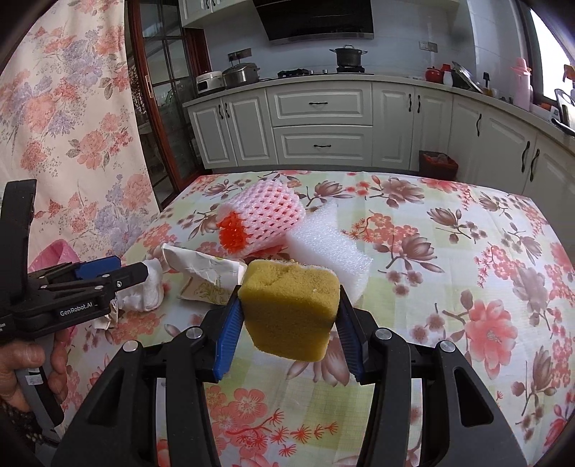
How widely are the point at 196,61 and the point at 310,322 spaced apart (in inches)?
101.44

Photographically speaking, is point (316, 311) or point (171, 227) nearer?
point (316, 311)

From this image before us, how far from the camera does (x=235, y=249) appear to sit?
0.218 m

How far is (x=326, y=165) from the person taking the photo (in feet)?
5.337

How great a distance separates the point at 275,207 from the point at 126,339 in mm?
234

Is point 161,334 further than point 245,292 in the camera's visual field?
Yes

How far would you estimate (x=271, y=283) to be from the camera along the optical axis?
0.334ft

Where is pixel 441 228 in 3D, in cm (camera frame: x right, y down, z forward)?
(20.9, -1.2, 25.1)

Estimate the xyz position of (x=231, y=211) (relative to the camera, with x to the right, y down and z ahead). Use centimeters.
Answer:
(-5.3, -2.4, 19.7)

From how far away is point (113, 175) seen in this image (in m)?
0.494

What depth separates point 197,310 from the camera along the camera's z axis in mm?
214

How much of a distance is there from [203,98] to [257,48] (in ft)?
2.473

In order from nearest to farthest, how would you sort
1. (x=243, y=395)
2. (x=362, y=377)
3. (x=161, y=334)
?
(x=362, y=377)
(x=243, y=395)
(x=161, y=334)

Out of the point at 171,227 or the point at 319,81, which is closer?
the point at 171,227

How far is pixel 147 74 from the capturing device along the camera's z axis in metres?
1.156

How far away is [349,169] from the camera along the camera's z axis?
1.591 m

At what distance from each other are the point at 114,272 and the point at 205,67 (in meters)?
2.473

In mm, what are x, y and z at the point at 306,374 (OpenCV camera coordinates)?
(14, 110, 154)

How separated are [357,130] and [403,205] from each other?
131.9cm

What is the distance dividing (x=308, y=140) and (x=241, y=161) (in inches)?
24.84

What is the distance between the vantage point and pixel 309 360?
126 mm

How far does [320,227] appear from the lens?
0.206m

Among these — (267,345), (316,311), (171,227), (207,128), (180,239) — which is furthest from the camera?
(207,128)
